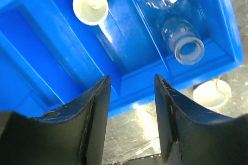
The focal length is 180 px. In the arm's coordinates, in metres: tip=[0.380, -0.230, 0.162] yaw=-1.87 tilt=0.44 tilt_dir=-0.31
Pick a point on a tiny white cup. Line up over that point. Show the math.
Tiny white cup: at (91, 6)
Where the gripper would land: (132, 28)
Error right in the image ≈ -0.059 m
Error up in the image ≈ 0.036 m
Image right, in the arm's axes = (cos(yaw), sin(yaw)) = (cos(-1.87), sin(-1.87)) = (-0.295, -0.956)
Image up, in the arm's axes = (-sin(yaw), cos(yaw)) = (0.956, -0.295)
Move = error right × image right + error up × image up = -0.059 × (-0.295, -0.956) + 0.036 × (0.956, -0.295) = (0.052, 0.046) m
Goal = tip + move = (0.380, -0.230) + (0.052, 0.046) = (0.432, -0.184) m
Length of the move = √(0.052² + 0.046²) = 0.069 m
Lined up already (within 0.02 m)? 0.069 ≥ 0.02, so no
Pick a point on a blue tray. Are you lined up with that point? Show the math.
Blue tray: at (224, 14)
Where the gripper would land: (132, 28)
Error right in the image ≈ 0.099 m
Error up in the image ≈ 0.038 m
Image right, in the arm's axes = (cos(yaw), sin(yaw)) = (cos(-1.87), sin(-1.87)) = (-0.295, -0.956)
Image up, in the arm's axes = (-sin(yaw), cos(yaw)) = (0.956, -0.295)
Move = error right × image right + error up × image up = 0.099 × (-0.295, -0.956) + 0.038 × (0.956, -0.295) = (0.007, -0.106) m
Goal = tip + move = (0.380, -0.230) + (0.007, -0.106) = (0.387, -0.336) m
Length of the move = √(0.007² + (-0.106)²) = 0.106 m
Lined up (within 0.02 m)? 0.106 ≥ 0.02, so no
